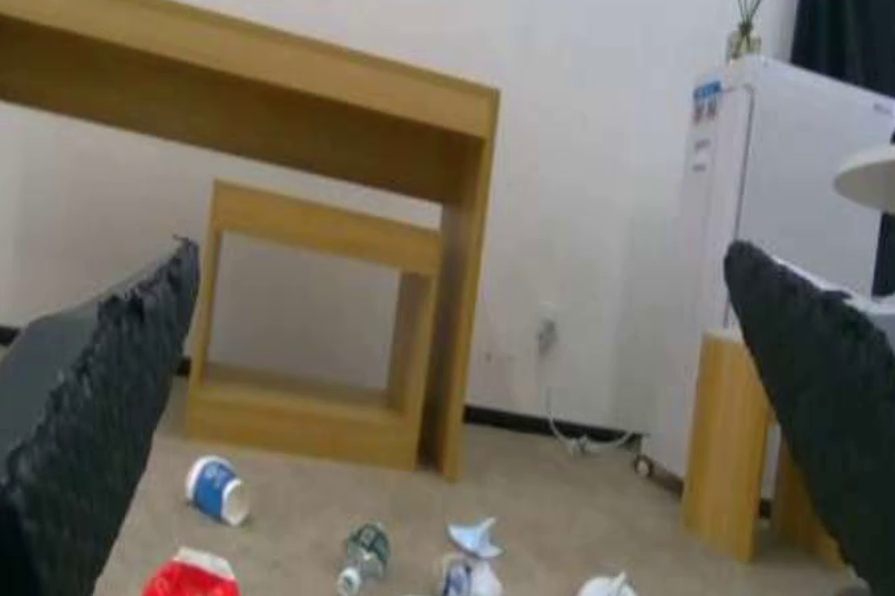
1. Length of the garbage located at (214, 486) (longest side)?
13 centimeters
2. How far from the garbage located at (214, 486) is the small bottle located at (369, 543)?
32 centimeters
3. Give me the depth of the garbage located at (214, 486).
121 centimeters
